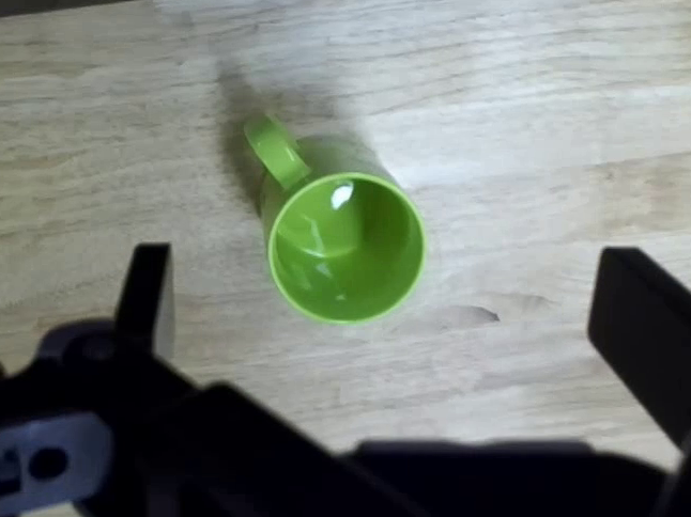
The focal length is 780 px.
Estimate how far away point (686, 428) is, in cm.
12.9
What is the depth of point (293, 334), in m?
0.534
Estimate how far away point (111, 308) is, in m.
0.524
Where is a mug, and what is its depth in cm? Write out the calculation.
Location: (338, 212)
Endpoints: (325, 135), (359, 321)
Span in pixels = √((359 − 325)² + (321 − 135)²) = 189 px
Real span ≈ 11.4 cm
Distance = focal length × real span / span in pixels = 780 × 11.4 / 189 = 47.0 cm
